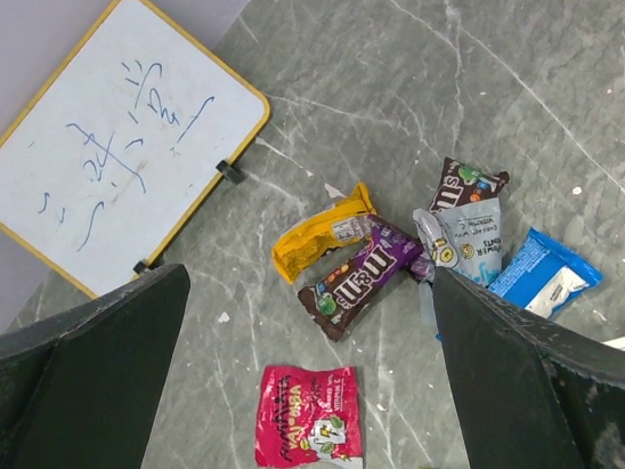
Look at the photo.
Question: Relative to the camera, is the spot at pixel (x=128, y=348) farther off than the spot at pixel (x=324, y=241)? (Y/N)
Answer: N

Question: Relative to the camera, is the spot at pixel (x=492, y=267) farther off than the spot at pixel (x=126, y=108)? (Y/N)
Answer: N

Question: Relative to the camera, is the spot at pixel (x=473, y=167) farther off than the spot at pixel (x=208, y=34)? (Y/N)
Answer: N

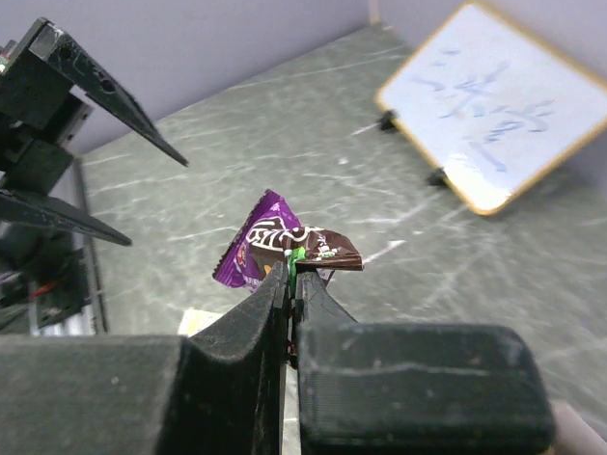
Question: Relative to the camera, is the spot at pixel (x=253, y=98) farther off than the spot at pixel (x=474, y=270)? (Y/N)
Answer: Y

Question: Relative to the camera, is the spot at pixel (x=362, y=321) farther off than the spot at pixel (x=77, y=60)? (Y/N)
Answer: Y

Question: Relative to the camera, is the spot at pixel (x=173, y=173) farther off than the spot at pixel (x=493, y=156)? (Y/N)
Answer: Y

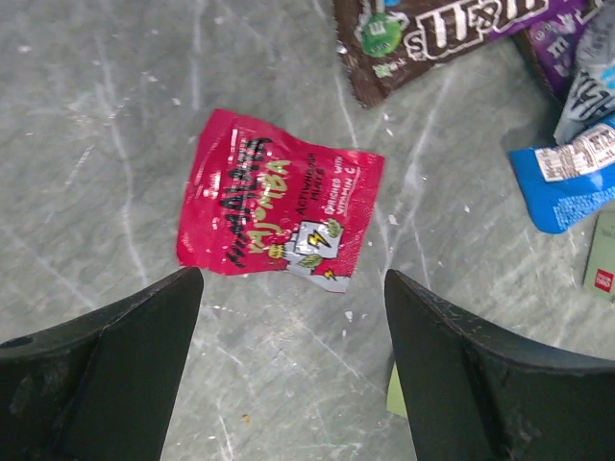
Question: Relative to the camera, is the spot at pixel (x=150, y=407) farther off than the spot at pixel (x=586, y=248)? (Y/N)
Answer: N

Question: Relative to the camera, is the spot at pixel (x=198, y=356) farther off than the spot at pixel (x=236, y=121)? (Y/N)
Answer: Y

